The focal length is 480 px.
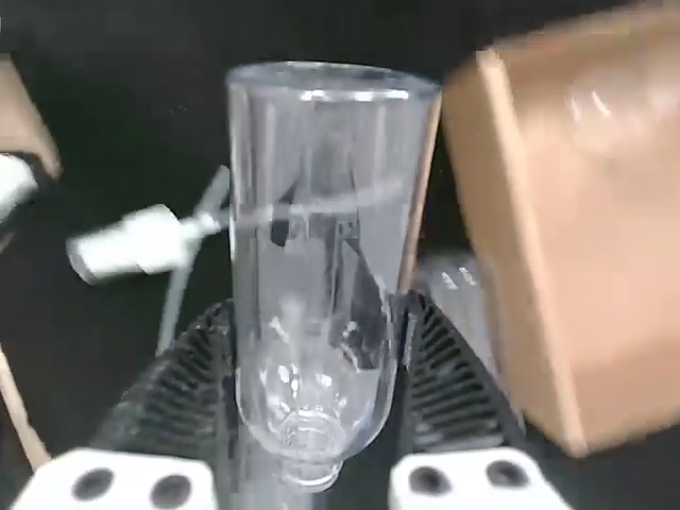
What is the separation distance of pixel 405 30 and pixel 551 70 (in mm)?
67

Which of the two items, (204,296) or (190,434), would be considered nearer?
(190,434)

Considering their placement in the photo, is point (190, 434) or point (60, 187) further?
point (60, 187)

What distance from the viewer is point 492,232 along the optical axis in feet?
0.67

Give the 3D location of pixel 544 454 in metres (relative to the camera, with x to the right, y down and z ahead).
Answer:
(0.110, 0.107, 0.253)

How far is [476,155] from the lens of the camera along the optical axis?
19.8 cm

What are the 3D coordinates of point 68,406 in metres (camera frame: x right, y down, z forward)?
(-0.116, 0.068, 0.211)

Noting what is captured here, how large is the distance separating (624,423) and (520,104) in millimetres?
146

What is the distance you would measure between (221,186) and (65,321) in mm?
88

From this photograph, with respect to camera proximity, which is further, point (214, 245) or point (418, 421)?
point (214, 245)

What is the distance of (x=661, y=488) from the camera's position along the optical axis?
10.50 inches

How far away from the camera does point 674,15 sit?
0.19m

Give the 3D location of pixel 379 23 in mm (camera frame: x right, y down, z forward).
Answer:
(20, -99, 212)

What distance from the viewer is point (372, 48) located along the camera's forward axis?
21.3 cm

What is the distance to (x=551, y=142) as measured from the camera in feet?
0.76

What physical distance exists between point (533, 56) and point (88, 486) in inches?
7.96

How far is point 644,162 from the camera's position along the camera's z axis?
240 millimetres

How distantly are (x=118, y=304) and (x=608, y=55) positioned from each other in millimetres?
243

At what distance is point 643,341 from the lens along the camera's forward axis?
0.824 feet

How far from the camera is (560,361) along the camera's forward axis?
18.4 centimetres

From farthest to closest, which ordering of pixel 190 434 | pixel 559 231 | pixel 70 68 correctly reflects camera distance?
pixel 559 231, pixel 70 68, pixel 190 434

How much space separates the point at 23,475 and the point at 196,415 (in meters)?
0.18

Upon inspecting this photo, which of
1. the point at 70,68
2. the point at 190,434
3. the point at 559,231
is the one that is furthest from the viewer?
the point at 559,231
